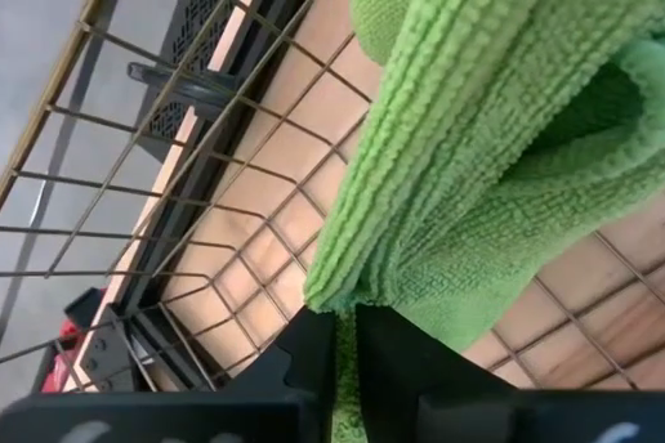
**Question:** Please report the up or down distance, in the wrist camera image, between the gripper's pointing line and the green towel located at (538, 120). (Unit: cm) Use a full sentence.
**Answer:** From the hand camera's perspective, the green towel is offset from the gripper centerline by 4.9 centimetres up.

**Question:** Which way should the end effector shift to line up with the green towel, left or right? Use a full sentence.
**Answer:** With the gripper as reference, the green towel sits to the right.

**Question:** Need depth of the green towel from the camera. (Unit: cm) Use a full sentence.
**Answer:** The camera's distance to the green towel comes out to 7.7 centimetres.

